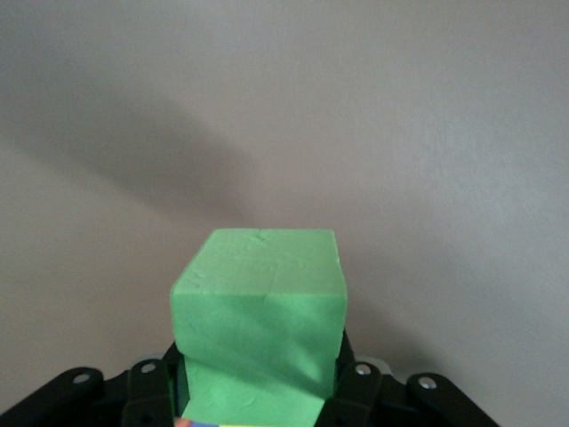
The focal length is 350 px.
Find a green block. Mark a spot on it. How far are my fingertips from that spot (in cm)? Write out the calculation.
Where the fingertips would meet: at (265, 347), depth ≈ 16.4 cm
Green block: at (260, 295), depth ≈ 11.2 cm
Ahead = object depth − fingertip depth = 11.2 − 16.4 = -5.2 cm
Right of the fingertips ≈ 0.1 cm
Down from the fingertips ≈ -3.7 cm
Distance = √(ahead² + right² + down²) = √((-5.2)² + 0.1² + (-3.7)²) = 6.4 cm
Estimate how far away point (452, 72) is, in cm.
25.9
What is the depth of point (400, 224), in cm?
30.4
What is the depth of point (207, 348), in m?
0.12
